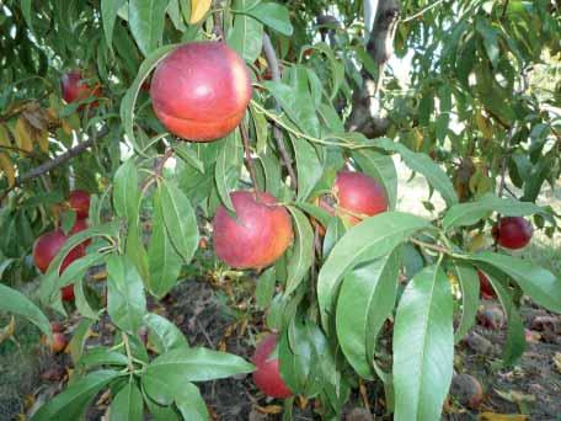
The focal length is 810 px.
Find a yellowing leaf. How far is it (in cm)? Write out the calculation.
Location: (23, 136)
Edges: (20, 117), (26, 152)
Span in the image = √((26 − 20)² + (152 − 117)²) = 36 px
True span ≈ 5.2 cm
Depth = focal length × true span / span in the image = 810 × 5.2 / 36 = 117.0 cm
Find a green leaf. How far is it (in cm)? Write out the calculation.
Location: (366, 309)
Edges: (352, 366), (396, 249)
Span in the image = √((396 − 352)² + (366 − 249)²) = 125 px
True span ≈ 9.2 cm
Depth = focal length × true span / span in the image = 810 × 9.2 / 125 = 59.6 cm
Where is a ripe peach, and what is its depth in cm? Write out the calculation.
Location: (201, 91)
Edges: (167, 128), (236, 53)
Span in the image = √((236 − 167)² + (128 − 53)²) = 102 px
True span ≈ 8.1 cm
Depth = focal length × true span / span in the image = 810 × 8.1 / 102 = 64.3 cm
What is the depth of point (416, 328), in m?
0.571
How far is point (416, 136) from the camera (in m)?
1.362
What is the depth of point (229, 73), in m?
0.640
